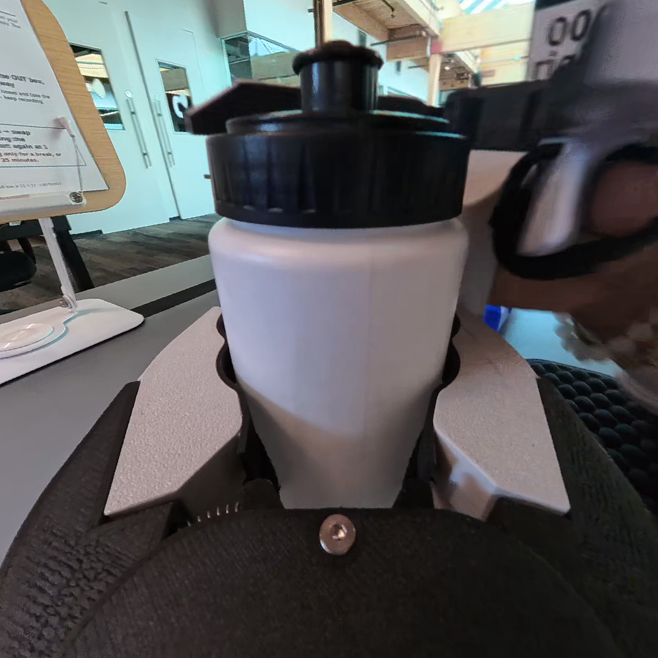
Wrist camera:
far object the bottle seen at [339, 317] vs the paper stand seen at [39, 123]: paper stand
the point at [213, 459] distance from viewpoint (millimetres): 66
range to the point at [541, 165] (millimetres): 81
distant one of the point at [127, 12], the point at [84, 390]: point at [127, 12]
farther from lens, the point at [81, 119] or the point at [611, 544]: point at [81, 119]
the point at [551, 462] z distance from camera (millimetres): 62
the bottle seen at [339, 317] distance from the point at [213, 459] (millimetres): 41
